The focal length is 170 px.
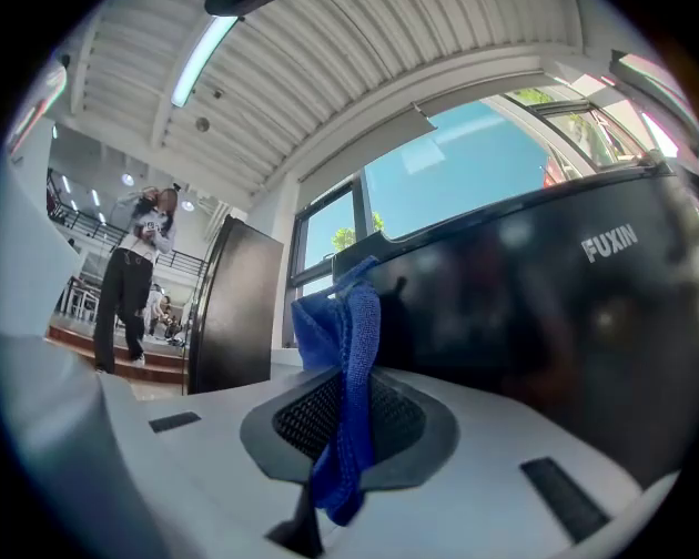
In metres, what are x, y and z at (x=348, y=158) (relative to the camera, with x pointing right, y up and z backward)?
(-0.010, 1.353, -1.636)

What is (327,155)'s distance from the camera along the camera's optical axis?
1.91 meters

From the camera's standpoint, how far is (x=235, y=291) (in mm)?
770

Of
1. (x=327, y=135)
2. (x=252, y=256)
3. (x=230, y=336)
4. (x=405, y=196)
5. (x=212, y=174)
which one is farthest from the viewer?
(x=212, y=174)

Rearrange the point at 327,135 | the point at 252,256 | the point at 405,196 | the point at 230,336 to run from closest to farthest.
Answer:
1. the point at 230,336
2. the point at 252,256
3. the point at 405,196
4. the point at 327,135

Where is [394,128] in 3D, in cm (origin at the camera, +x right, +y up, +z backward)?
(45.2, 155.4, -134.7)

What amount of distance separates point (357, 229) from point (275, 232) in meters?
0.99

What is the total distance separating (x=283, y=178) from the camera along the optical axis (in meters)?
2.15

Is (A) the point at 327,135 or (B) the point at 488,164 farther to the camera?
(A) the point at 327,135

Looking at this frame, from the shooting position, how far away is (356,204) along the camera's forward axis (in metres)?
1.39

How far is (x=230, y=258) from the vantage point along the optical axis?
776mm

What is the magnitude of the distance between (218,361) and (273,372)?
1.649 ft

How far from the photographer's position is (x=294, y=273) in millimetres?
1729

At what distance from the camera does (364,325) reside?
0.314 feet

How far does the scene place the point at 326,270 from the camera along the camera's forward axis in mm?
1448

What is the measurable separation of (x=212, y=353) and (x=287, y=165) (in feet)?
8.16

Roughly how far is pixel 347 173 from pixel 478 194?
3.951 ft

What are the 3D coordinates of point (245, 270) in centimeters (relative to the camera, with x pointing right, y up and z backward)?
(-57.0, 5.3, -84.0)

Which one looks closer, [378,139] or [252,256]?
[252,256]

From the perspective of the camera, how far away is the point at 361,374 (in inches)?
3.53

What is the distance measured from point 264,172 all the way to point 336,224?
1.92 metres

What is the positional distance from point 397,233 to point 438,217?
0.33m

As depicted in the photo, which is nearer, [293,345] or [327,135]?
[293,345]
